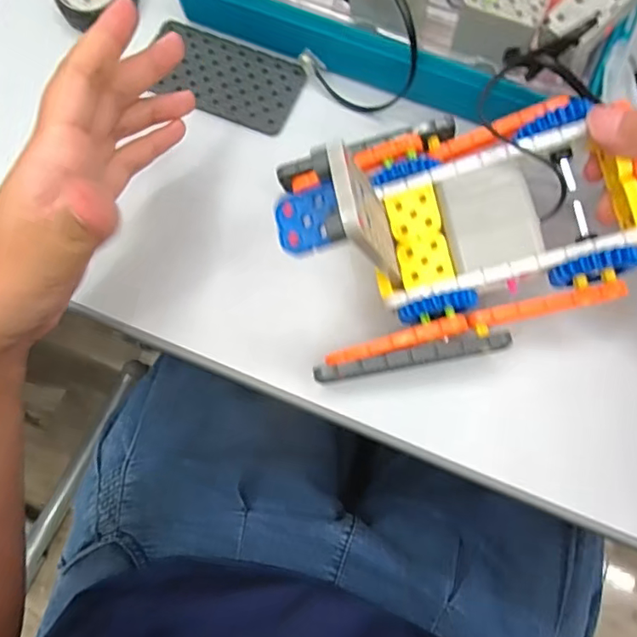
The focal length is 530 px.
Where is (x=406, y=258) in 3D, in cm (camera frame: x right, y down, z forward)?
(4.5, -3.0, 26.6)

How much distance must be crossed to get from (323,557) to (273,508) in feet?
0.178

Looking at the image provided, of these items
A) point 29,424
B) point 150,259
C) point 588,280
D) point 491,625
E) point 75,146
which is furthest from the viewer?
point 29,424

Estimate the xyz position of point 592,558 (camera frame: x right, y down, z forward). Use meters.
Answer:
(0.236, 0.207, 0.435)

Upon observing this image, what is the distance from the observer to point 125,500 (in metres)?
0.433

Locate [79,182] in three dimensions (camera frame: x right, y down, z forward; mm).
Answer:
(-104, -59, 236)

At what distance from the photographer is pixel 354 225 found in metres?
0.190

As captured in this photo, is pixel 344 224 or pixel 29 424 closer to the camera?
pixel 344 224

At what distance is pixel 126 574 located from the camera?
390 mm

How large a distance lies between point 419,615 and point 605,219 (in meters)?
0.305

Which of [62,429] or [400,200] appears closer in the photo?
[400,200]

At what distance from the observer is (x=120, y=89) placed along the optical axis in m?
0.256

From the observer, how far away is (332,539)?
1.312ft

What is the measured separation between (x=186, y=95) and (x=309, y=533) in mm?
313

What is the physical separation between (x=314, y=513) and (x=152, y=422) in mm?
166

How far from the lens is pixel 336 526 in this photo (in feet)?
1.321

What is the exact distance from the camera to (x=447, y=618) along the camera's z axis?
379 millimetres

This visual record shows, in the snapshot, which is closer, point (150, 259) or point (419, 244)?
point (419, 244)

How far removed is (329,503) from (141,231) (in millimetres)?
250

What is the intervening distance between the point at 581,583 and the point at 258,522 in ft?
0.880

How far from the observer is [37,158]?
21.4 cm

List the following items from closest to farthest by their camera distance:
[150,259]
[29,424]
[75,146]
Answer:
[75,146] < [150,259] < [29,424]

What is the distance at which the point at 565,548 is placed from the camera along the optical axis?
411 mm
